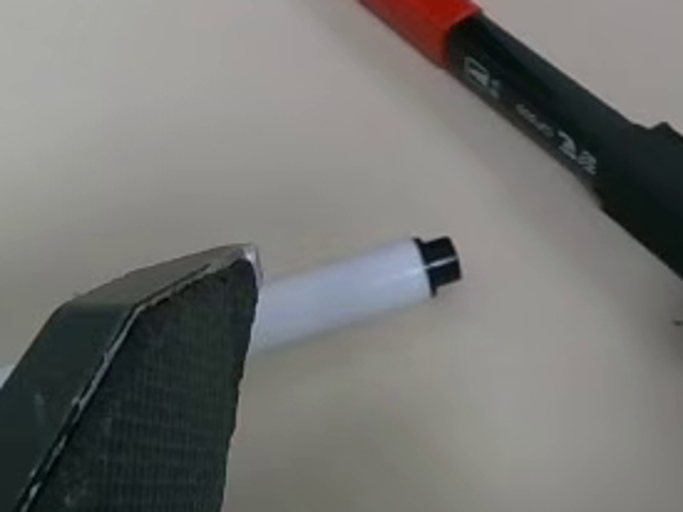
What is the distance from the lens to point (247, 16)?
17.8cm

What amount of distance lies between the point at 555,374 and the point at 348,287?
3.2cm

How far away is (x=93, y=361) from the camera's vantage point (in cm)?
7.4

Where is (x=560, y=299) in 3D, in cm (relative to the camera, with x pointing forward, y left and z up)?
(14.1, -3.2, -0.6)

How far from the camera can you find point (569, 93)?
0.153 metres

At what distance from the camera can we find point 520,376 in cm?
13.6

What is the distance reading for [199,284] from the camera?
90 mm

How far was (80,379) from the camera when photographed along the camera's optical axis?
0.072 meters

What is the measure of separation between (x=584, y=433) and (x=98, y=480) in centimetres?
7.8

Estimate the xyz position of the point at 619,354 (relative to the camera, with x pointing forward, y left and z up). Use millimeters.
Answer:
(136, -39, -14)

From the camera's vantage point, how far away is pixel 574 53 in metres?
0.163

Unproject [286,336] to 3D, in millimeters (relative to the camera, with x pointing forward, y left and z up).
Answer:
(141, 7, -11)

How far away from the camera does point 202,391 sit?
0.089 m

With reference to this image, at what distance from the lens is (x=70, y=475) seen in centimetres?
6.7

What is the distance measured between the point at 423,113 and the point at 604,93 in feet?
0.100

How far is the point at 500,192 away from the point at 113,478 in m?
0.093

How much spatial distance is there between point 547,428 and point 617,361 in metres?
0.014

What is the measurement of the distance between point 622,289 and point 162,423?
0.270 ft
